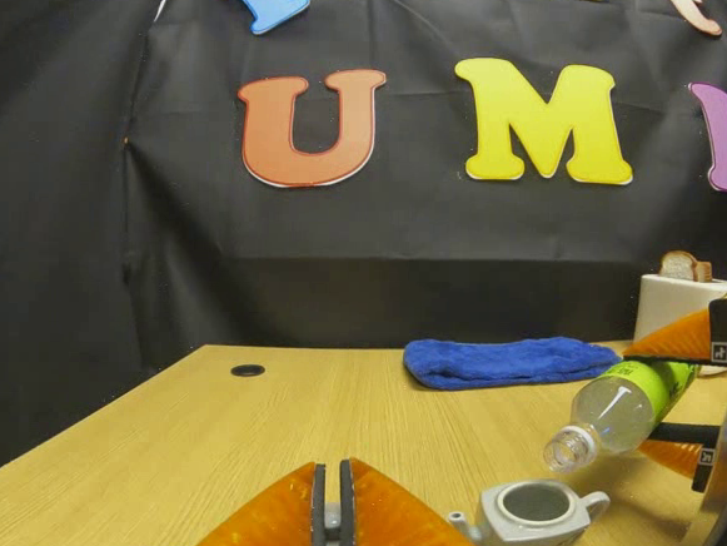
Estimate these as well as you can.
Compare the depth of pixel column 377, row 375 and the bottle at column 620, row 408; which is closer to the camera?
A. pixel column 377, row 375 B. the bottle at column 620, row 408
B.

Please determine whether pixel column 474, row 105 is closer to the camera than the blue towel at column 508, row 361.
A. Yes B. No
B.

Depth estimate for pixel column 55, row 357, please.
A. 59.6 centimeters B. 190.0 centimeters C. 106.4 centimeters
A.

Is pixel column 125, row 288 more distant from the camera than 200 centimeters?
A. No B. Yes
A.

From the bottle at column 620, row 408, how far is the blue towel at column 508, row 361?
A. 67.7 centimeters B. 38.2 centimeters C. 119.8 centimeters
B.

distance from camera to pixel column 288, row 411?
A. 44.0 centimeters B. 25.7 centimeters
A.

